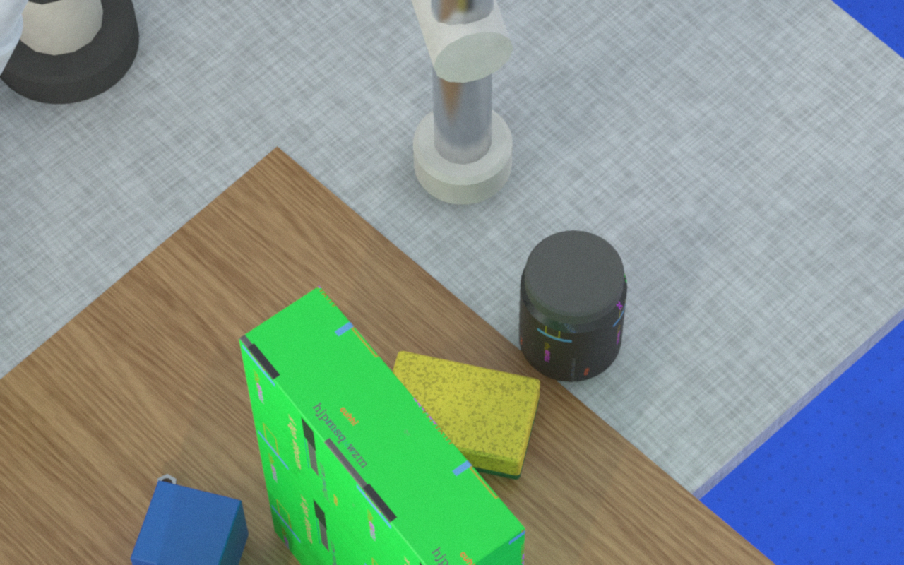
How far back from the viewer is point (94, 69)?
1772mm

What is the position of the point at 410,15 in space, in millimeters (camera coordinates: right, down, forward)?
(-32, -207, 1835)

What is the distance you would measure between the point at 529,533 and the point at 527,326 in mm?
142

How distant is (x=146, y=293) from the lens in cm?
171.3

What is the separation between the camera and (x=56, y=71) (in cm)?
176.9

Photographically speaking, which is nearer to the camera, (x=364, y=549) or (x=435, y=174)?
(x=364, y=549)

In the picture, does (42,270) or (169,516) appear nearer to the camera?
(169,516)

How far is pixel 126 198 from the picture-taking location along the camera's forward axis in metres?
1.755

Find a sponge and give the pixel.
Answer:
(475,409)

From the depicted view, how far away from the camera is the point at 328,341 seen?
54.17 inches

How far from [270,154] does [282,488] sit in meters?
0.344

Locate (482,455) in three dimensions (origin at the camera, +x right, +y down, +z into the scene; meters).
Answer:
(0.021, 0.118, 1.615)

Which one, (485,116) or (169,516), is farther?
(485,116)

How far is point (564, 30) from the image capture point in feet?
5.991

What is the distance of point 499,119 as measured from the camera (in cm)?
174.4

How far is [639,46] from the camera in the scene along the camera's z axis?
71.57 inches

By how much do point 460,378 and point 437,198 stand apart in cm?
16.6

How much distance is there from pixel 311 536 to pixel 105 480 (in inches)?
7.55
